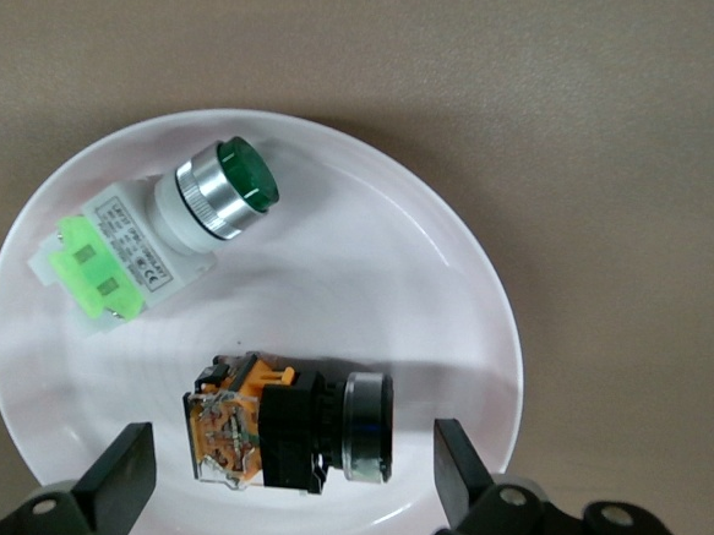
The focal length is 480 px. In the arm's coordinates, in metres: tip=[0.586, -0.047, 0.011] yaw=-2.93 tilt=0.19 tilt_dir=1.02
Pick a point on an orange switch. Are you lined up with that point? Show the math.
Orange switch: at (285, 426)
Going straight down, the gripper lands at: (293, 429)
Offset right in the picture: about 0.001 m
Offset up in the picture: about 0.009 m
Picture right, in the arm's axes = (cos(yaw), sin(yaw)) = (cos(-2.93), sin(-2.93)) = (-0.978, -0.210)
Picture up, in the arm's axes = (-sin(yaw), cos(yaw)) = (0.210, -0.978)
Move = offset right * picture right + offset up * picture up = 0.001 * (-0.978, -0.210) + 0.009 * (0.210, -0.978) = (0.001, -0.009) m
Target = tip + move = (0.586, -0.047) + (0.001, -0.009) = (0.587, -0.056) m
Distance to move = sqrt(0.001^2 + (-0.009)^2) = 0.009 m
Lined up (within 0.02 m)? 0.009 < 0.02, so yes
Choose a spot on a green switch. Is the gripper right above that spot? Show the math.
Green switch: at (164, 236)
Going straight down, the gripper lands at: (293, 429)
Offset right in the picture: about -0.034 m
Offset up in the picture: about 0.070 m
Picture right, in the arm's axes = (cos(yaw), sin(yaw)) = (cos(-2.93), sin(-2.93)) = (-0.978, -0.210)
Picture up, in the arm's axes = (-sin(yaw), cos(yaw)) = (0.210, -0.978)
Move = offset right * picture right + offset up * picture up = -0.034 * (-0.978, -0.210) + 0.070 * (0.210, -0.978) = (0.048, -0.061) m
Target = tip + move = (0.586, -0.047) + (0.048, -0.061) = (0.634, -0.108) m
Distance to move = sqrt(0.048^2 + (-0.061)^2) = 0.078 m
Lined up (within 0.02 m)? 0.078 >= 0.02, so no
